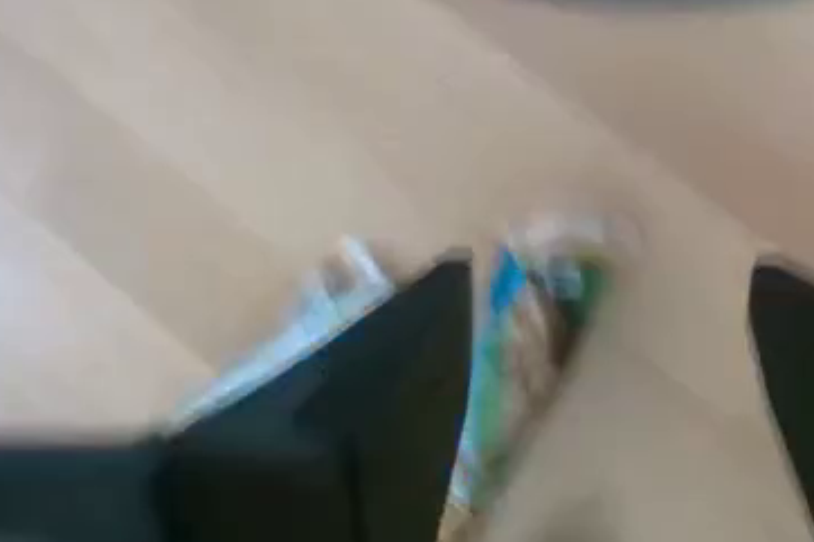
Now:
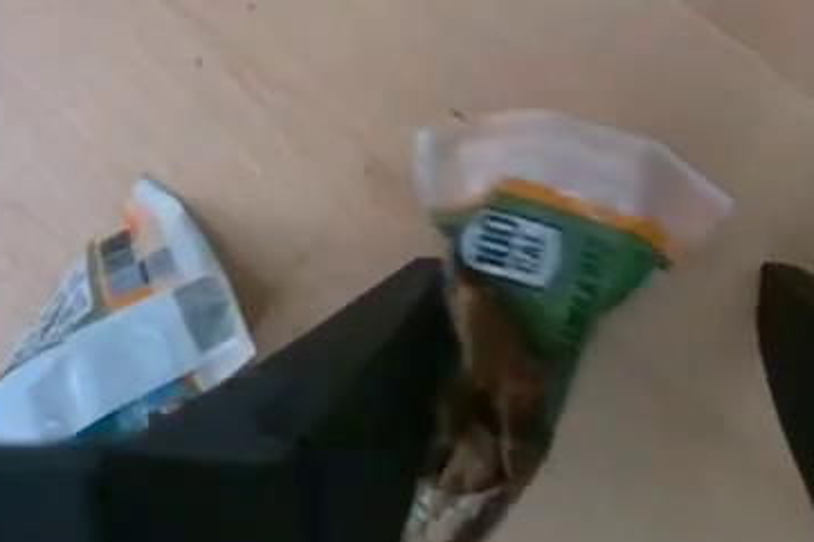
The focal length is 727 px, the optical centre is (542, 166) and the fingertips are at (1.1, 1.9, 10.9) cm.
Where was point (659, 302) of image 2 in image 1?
[646, 296]
